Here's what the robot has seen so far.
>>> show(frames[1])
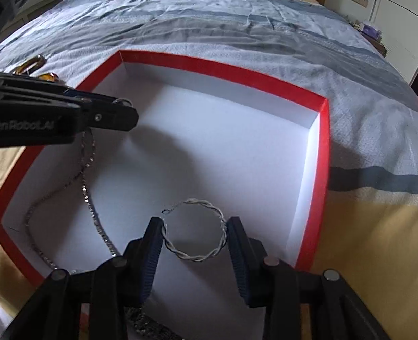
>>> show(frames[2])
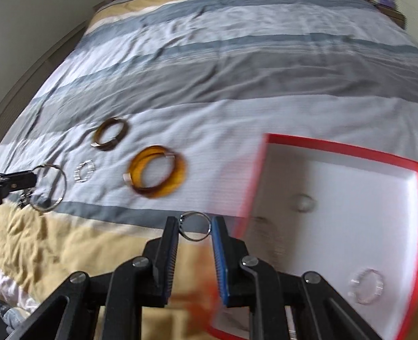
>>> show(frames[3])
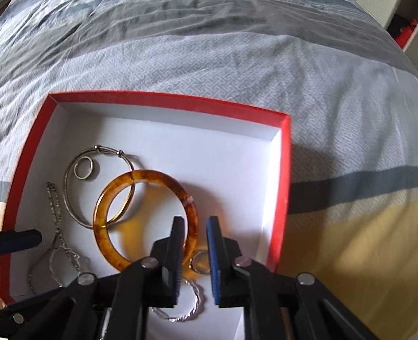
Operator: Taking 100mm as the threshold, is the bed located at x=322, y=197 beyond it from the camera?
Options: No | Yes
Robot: Yes
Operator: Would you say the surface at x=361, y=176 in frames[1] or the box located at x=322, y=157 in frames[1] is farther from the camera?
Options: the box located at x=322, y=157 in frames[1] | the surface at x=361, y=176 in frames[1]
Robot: the surface at x=361, y=176 in frames[1]
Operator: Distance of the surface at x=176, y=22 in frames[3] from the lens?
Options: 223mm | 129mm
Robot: 223mm
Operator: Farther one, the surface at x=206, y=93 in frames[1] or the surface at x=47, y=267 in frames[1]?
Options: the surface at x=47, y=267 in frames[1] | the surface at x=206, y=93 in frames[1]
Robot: the surface at x=206, y=93 in frames[1]
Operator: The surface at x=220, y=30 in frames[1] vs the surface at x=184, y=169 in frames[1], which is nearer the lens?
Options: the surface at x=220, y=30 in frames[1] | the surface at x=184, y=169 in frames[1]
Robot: the surface at x=184, y=169 in frames[1]
